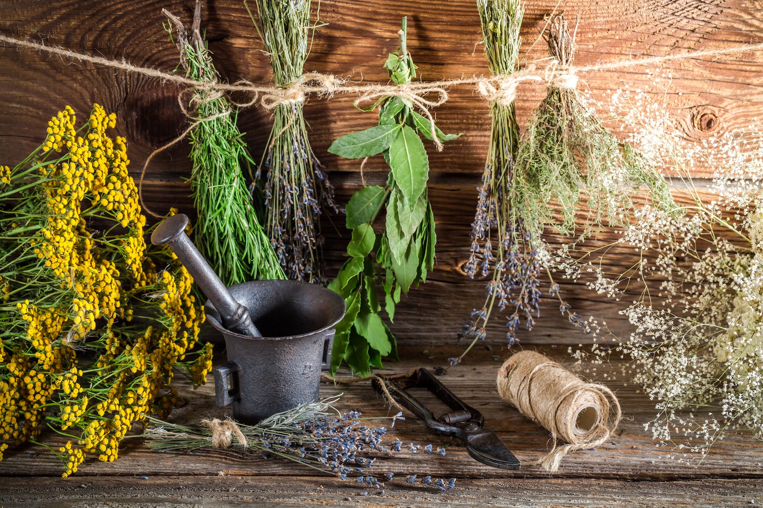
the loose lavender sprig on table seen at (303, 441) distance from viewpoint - 28.8 inches
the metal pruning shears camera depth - 29.8 inches
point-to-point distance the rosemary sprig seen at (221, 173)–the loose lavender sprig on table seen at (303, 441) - 11.5 inches
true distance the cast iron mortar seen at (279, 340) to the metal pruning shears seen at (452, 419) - 7.3 inches
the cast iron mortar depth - 28.3 inches
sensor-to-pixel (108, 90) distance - 34.3 inches
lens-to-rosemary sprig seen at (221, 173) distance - 32.6 inches
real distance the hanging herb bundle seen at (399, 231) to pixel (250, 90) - 8.9 inches
